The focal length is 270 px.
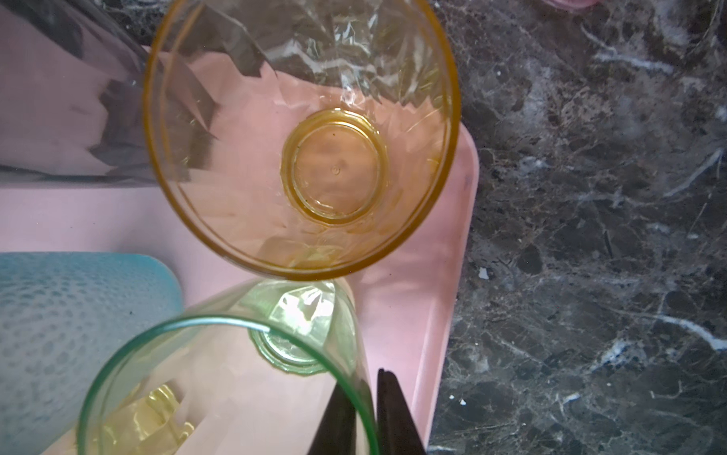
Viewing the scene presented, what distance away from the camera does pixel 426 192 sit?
76mm

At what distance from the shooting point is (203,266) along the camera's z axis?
16.6 centimetres

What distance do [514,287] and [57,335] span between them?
0.214 m

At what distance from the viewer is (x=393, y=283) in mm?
165

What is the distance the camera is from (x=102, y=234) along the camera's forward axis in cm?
16.5

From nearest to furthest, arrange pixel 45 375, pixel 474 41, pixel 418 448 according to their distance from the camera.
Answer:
1. pixel 418 448
2. pixel 45 375
3. pixel 474 41

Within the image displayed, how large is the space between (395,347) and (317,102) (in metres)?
0.144

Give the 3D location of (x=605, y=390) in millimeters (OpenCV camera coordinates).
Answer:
(157, 99, 171)

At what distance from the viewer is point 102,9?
0.533 ft

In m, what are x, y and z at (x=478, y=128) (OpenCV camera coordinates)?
(0.070, -0.056, 0.165)

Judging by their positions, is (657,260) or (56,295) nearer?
(56,295)

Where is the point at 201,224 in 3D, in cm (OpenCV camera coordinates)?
(-4.4, -0.1, 7.3)

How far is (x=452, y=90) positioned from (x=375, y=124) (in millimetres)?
92

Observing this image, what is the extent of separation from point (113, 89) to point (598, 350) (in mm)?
277

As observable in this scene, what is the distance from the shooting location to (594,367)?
0.558 ft

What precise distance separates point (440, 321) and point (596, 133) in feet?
0.471

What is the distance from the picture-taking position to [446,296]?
161 mm

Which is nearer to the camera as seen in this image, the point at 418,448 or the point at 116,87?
the point at 418,448

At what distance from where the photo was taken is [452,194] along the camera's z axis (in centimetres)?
16.1

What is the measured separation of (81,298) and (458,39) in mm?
219

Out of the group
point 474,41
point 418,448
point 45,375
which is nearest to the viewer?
point 418,448

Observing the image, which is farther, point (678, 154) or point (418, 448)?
point (678, 154)

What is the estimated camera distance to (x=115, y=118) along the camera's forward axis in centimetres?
10.1
